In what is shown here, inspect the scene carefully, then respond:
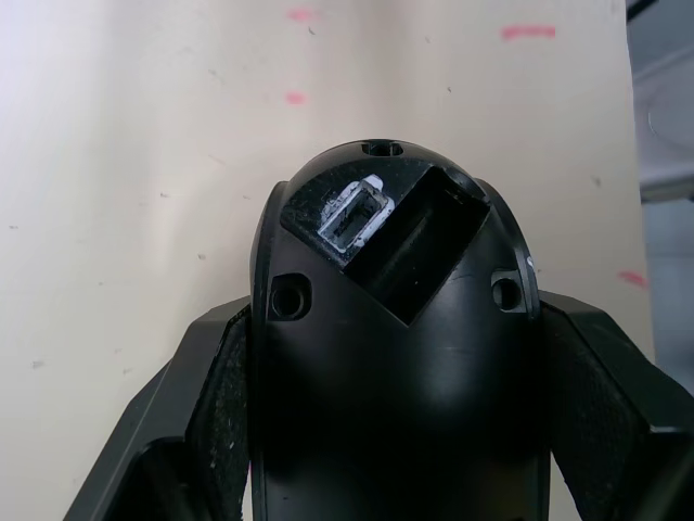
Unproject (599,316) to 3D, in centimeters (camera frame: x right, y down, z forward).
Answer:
(4.4, 1.0, 7.4)

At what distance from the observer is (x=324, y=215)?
80mm

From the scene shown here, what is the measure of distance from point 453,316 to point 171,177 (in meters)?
0.11

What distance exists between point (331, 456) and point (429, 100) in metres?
0.13

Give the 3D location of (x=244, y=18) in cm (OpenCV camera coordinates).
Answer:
(-4.1, -9.2, 16.3)

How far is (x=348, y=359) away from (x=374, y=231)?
2.4cm

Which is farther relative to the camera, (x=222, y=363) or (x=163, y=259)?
(x=163, y=259)

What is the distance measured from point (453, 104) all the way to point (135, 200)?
0.386 feet

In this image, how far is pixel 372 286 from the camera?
0.08 metres

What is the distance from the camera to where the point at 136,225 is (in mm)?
145

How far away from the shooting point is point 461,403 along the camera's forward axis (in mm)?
76

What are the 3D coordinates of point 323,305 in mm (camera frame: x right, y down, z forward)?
(-5, 8, 77)

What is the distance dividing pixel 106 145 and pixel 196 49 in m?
0.05

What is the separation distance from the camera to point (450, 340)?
0.254 feet

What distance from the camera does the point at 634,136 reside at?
0.15 meters

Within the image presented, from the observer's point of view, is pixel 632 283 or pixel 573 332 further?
pixel 632 283

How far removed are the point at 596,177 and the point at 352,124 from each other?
0.09 m

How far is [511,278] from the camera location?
0.08 meters

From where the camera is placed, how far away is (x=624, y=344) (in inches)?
2.62

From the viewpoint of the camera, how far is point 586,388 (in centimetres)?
6.7
